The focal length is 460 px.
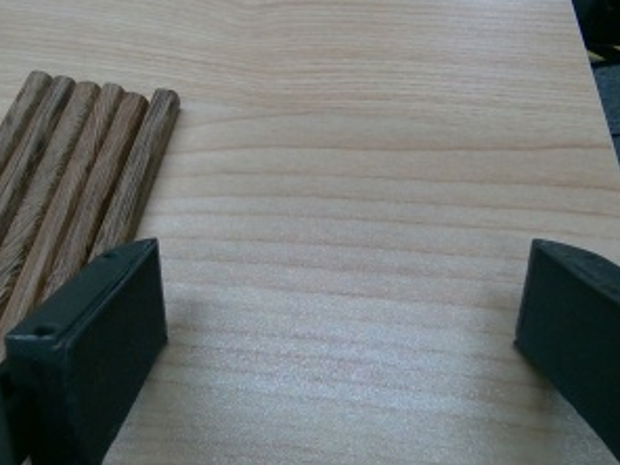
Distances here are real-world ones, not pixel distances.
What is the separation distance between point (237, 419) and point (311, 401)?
0.016 meters

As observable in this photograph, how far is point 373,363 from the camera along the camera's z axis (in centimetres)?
10.0

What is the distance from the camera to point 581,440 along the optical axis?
93 millimetres

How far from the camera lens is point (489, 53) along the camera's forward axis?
14.8cm

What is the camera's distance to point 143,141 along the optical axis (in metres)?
0.119

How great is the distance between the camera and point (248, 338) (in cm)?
10.2

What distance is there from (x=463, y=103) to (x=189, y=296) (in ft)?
0.318

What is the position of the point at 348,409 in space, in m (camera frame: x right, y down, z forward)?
(0.008, 0.037, 0.095)

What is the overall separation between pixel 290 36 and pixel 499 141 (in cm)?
7.5

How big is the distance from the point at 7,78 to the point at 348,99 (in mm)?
106

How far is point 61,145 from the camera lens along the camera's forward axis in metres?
0.118

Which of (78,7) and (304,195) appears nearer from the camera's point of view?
(304,195)

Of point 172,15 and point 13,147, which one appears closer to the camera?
point 13,147

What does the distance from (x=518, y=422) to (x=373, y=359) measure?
0.105 ft

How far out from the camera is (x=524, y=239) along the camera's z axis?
11.5 centimetres

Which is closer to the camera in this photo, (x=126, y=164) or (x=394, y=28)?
(x=126, y=164)

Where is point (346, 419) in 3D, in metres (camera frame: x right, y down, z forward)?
(0.008, 0.039, 0.094)

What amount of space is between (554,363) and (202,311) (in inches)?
2.83

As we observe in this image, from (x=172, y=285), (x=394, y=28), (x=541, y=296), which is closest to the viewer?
(x=541, y=296)

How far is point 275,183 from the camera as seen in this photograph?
4.80 inches

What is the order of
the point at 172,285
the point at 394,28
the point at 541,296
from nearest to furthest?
the point at 541,296 → the point at 172,285 → the point at 394,28

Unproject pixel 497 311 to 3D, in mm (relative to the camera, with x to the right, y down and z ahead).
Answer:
(44, 18, 106)

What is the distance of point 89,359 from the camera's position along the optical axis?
0.061m
